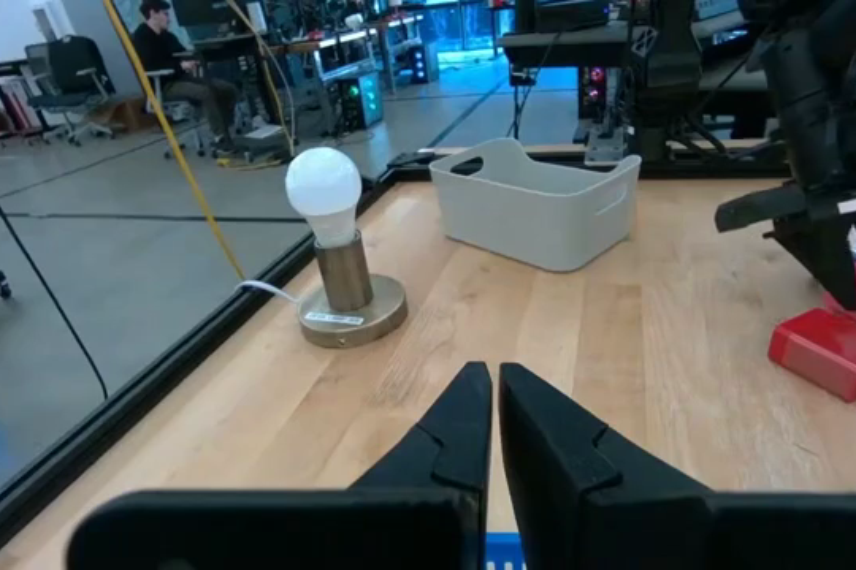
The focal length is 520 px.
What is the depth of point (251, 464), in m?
0.335
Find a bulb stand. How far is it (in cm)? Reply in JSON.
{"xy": [352, 311], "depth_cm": 44.8}
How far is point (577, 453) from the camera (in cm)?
6.7
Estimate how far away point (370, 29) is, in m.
4.667
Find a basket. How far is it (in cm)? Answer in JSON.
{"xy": [542, 212], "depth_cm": 47.7}
